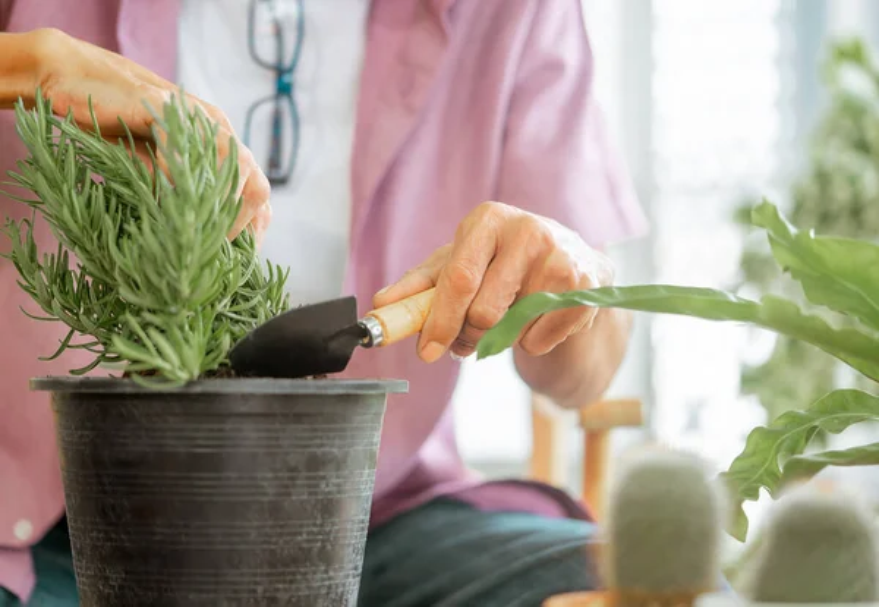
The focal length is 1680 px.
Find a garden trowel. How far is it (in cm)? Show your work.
Position in the image: (325, 336)
Edges: (230, 361), (429, 308)
Apparent size = sqrt((429 - 230)^2 + (361 - 308)^2) = 206 px
Physical size: about 15.0 cm
Depth = focal length * physical size / apparent size = 1680 * 15.0 / 206 = 122.3 cm
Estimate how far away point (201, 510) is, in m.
1.17
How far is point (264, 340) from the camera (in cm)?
119.0
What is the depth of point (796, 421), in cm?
124.7
